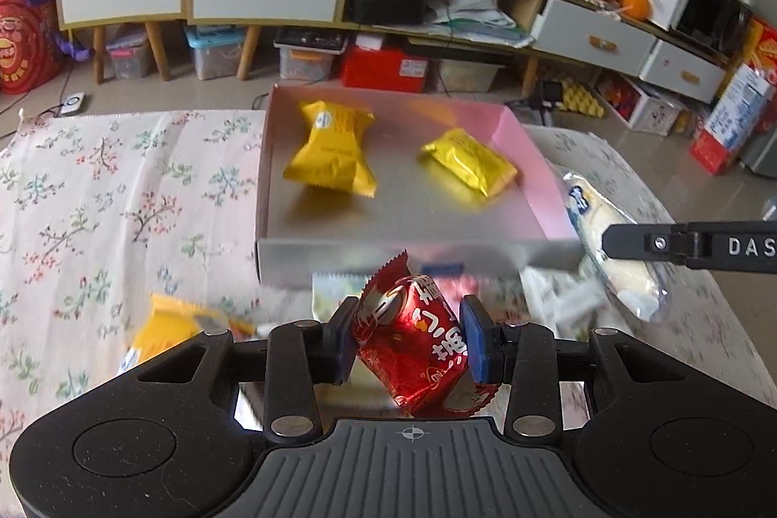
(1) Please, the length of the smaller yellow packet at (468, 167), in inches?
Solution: About 3.2in.
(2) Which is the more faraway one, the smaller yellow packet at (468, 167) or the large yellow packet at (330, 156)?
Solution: The smaller yellow packet.
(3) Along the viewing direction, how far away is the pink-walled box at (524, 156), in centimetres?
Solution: About 40.6cm.
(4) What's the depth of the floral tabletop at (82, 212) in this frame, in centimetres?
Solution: About 26.2cm.
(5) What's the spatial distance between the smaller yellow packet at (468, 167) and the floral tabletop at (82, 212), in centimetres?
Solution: About 35.0cm.
